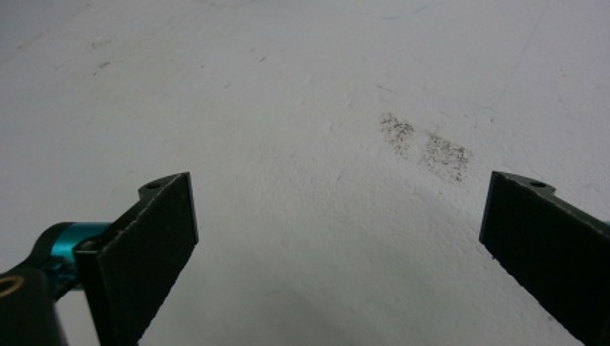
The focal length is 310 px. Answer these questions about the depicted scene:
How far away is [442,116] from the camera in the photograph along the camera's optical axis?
0.567ft

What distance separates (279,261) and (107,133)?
0.473ft

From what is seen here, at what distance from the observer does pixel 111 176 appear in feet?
0.592

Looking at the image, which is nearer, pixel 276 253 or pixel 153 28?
pixel 276 253

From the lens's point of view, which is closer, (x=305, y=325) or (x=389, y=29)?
(x=305, y=325)

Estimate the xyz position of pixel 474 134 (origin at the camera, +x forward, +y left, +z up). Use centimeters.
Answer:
(16.4, -8.9, 2.0)

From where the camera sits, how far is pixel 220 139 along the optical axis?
7.27 inches

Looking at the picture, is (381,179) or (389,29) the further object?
(389,29)

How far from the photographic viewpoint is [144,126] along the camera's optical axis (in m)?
0.198

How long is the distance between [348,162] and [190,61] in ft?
0.475

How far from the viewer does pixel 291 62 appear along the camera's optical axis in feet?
0.698

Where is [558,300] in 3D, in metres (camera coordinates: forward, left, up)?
(0.073, -0.060, -0.030)

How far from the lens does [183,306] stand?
13.7 cm

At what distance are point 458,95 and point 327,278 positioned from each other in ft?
0.418

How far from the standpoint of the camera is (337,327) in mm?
125

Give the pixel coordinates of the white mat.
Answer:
(302, 108)

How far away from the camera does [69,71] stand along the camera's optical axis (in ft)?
0.792

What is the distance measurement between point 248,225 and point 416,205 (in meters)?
0.081
